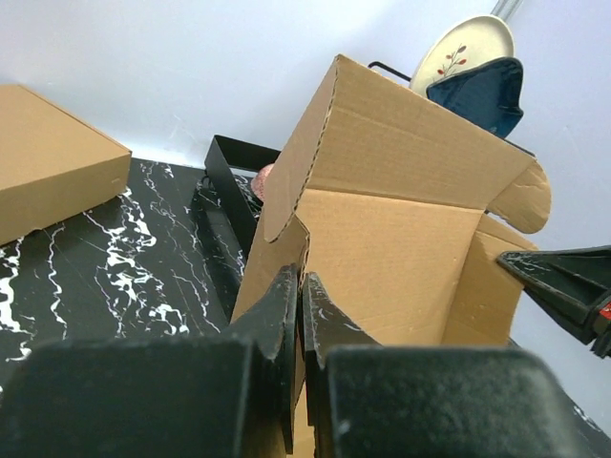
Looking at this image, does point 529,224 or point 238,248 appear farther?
point 238,248

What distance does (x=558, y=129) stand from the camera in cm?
66.1

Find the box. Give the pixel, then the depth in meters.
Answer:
(382, 258), 0.249 meters

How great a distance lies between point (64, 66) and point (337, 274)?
503 mm

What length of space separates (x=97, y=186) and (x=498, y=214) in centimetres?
43.9

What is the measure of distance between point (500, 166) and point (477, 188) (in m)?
0.022

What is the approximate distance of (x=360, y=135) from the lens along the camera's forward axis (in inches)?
6.83

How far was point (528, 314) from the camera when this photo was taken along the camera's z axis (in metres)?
0.680

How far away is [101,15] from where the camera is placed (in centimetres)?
47.6

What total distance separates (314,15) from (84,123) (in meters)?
0.383

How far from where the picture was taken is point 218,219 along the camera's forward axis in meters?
0.550

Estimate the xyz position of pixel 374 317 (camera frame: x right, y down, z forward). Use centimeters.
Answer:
(4.8, 6.0, 26.3)

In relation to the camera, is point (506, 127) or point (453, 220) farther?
point (506, 127)

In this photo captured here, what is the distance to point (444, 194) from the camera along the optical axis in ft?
0.878

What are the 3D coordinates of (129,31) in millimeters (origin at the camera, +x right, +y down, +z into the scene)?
(-241, -273, 500)

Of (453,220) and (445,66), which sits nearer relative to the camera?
(453,220)

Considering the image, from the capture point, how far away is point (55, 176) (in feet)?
1.237

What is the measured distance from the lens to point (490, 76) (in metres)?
0.519
